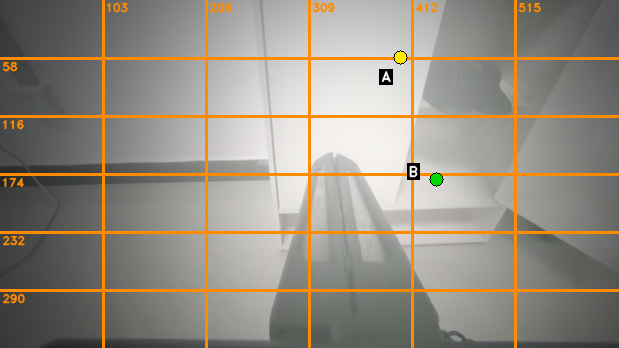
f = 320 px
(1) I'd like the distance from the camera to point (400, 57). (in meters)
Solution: Maybe 0.486 m.
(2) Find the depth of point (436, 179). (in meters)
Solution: 0.790 m, roughly.
